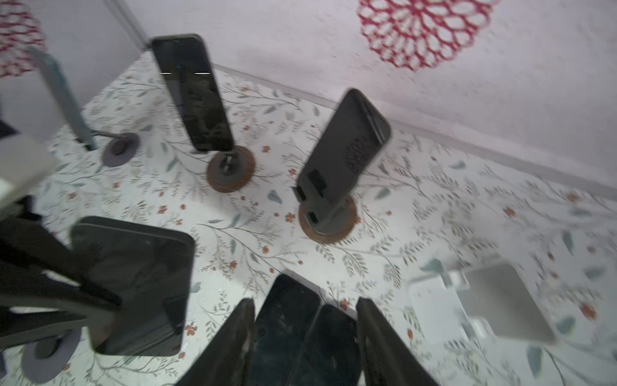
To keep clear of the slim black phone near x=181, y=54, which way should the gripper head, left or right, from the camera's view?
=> Right.
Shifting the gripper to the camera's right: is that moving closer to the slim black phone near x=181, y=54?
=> No.
